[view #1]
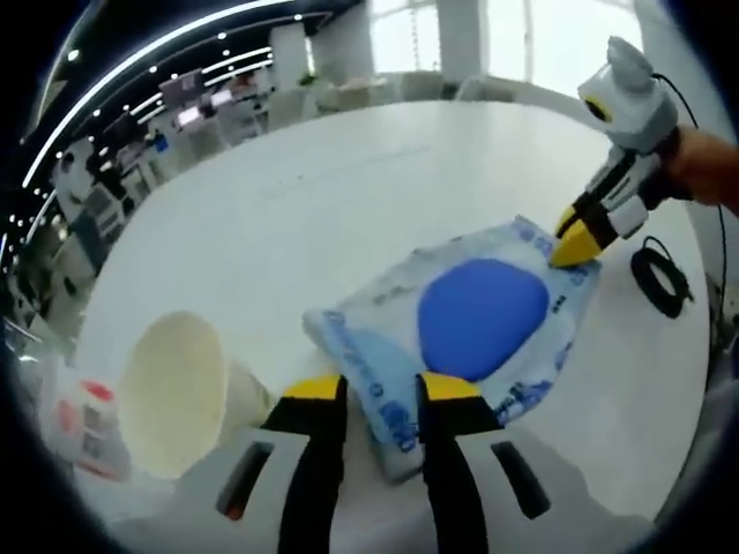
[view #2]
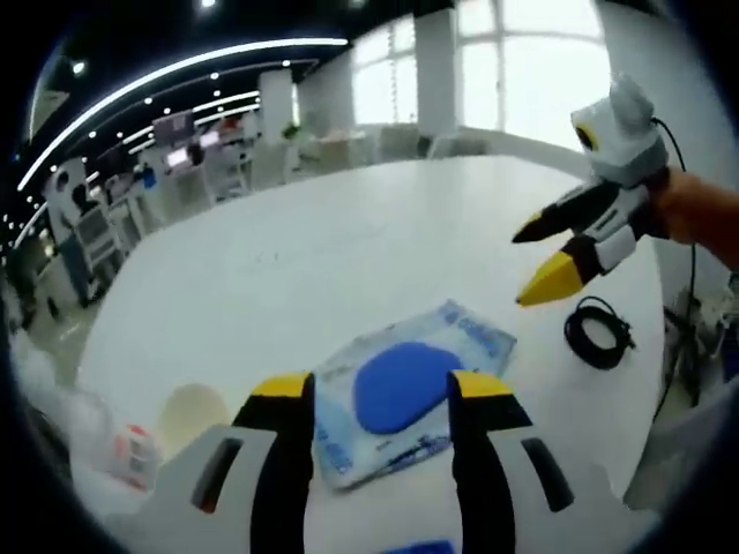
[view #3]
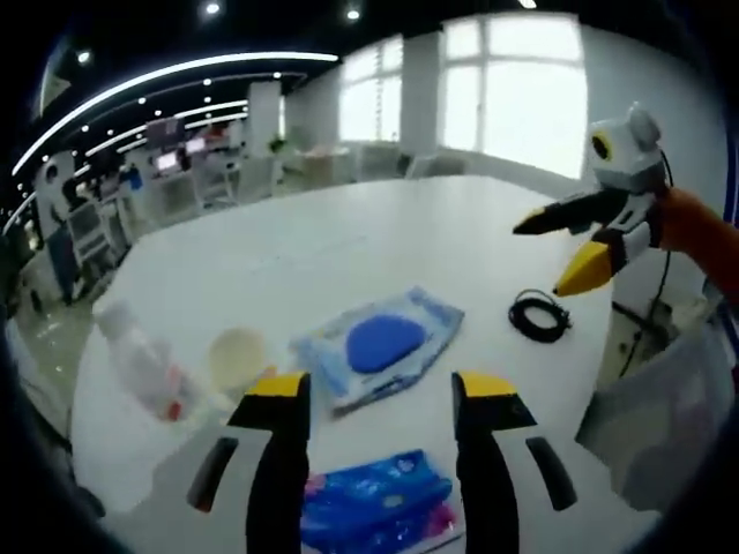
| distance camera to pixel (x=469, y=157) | 235.1 cm. |
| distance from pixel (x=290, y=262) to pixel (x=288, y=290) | 10.1 cm. |
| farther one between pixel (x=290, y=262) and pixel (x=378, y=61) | Pixel (x=378, y=61). |
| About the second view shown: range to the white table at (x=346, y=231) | 49.0 cm. |
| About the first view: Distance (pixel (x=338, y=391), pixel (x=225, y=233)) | 27.0 cm. |
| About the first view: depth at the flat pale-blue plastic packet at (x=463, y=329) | 13.8 cm. |
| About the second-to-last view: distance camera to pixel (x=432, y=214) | 55.0 cm. |
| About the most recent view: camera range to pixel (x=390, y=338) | 30.4 cm. |
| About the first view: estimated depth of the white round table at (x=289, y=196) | 30.9 cm. |
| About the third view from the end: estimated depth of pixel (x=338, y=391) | 8.9 cm. |
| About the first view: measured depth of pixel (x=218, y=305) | 18.4 cm. |
